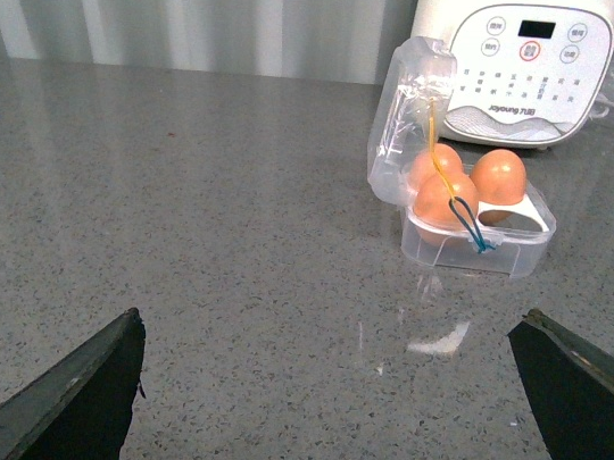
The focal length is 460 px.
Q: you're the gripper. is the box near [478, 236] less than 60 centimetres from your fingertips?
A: Yes
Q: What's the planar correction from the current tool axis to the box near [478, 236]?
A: Right: 11.8 centimetres, down: 8.5 centimetres
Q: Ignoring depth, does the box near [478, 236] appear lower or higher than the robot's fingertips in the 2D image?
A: Higher
